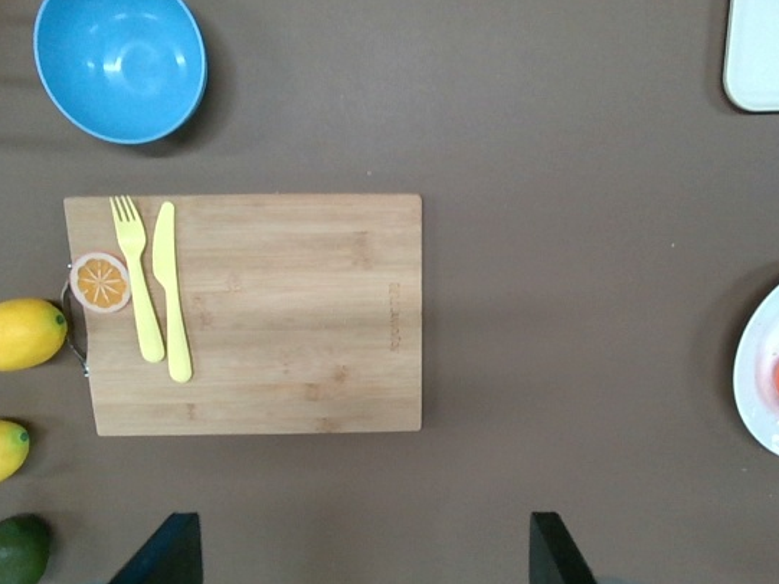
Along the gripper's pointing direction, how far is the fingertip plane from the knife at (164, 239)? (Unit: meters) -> About 0.362m along the axis.
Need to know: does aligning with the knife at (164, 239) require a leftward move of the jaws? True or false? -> true
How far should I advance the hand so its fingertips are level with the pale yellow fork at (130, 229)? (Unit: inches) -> 14.0in or so.
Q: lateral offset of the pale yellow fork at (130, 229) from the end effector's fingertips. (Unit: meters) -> Estimate: 0.240m left.
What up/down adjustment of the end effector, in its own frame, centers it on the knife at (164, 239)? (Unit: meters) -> Move 0.100m up.
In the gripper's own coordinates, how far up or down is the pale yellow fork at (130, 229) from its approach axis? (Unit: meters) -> Move the gripper 0.109m up.
